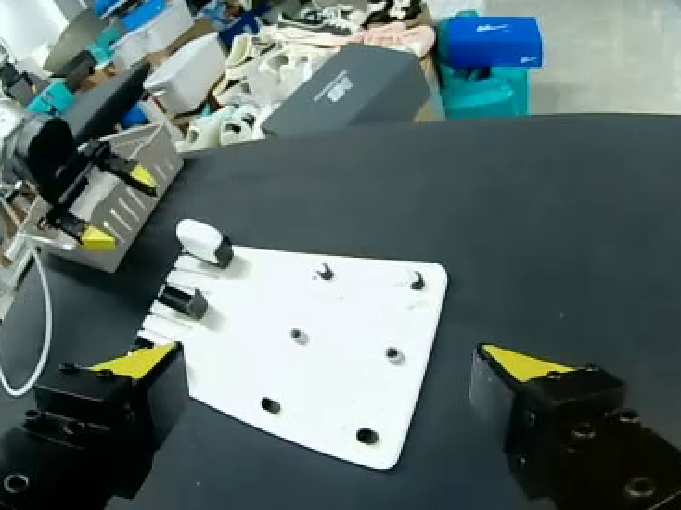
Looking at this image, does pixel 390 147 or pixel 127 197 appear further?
pixel 127 197

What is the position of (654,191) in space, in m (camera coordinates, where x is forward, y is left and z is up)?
(0.252, -0.268, 0.043)

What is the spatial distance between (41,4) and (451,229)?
17.804 ft

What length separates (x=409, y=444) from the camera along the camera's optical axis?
0.780 ft

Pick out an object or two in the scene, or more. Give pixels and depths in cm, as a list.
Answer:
- board (323,353): 29.4 cm

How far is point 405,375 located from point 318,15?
1207 mm

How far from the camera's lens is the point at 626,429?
0.058 meters

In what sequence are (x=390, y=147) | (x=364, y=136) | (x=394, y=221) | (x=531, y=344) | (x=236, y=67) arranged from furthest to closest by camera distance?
1. (x=236, y=67)
2. (x=364, y=136)
3. (x=390, y=147)
4. (x=394, y=221)
5. (x=531, y=344)

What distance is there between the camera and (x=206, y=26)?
247.2cm

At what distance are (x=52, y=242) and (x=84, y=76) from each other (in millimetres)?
3516

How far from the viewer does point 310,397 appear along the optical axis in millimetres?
276

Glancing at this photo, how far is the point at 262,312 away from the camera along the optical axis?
1.109ft

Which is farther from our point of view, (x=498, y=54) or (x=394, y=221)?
(x=498, y=54)

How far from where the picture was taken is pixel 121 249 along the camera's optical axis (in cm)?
49.6

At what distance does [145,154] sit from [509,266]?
1.628 ft

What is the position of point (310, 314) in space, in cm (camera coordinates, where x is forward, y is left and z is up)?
(31.9, 2.4, -4.9)

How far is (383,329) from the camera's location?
0.286 metres

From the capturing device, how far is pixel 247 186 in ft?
1.548
